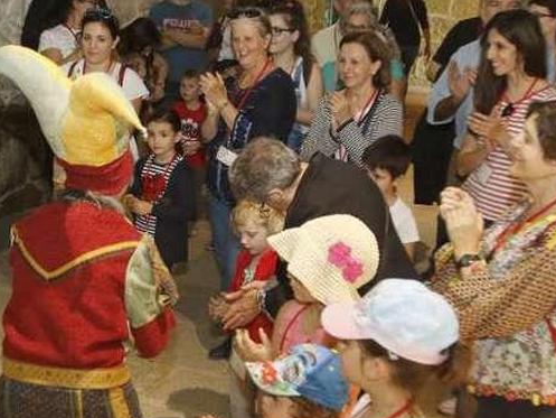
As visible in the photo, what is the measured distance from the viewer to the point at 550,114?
287 centimetres

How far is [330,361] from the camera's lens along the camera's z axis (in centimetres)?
230

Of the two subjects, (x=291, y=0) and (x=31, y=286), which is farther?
(x=291, y=0)

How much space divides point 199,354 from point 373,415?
2695 mm

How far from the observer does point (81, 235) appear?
7.95 ft

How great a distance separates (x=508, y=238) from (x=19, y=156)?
4669 millimetres

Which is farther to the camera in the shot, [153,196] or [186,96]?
[186,96]

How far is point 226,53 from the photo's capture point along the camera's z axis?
20.3ft

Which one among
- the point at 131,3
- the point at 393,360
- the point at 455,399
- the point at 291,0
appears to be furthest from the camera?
the point at 131,3

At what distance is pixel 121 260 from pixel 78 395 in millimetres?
388

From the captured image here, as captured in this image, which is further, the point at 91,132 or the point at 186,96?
the point at 186,96

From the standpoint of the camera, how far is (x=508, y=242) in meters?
2.85

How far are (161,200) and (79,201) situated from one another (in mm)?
2460

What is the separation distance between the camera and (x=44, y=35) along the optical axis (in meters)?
5.78

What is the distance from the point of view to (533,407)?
9.58 feet

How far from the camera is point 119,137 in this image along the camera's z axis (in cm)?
242

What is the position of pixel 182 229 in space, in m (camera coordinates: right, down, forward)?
(-0.52, 0.11, 5.19)

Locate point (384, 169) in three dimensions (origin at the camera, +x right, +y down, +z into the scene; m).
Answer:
(0.45, -0.17, 4.13)

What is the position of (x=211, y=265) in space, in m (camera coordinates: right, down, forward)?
(-0.43, 0.36, 6.19)

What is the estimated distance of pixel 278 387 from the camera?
2.31m

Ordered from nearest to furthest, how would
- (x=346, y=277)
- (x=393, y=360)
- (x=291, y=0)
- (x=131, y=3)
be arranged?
(x=393, y=360) < (x=346, y=277) < (x=291, y=0) < (x=131, y=3)

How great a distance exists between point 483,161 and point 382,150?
0.45 metres

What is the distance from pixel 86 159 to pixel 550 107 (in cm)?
140
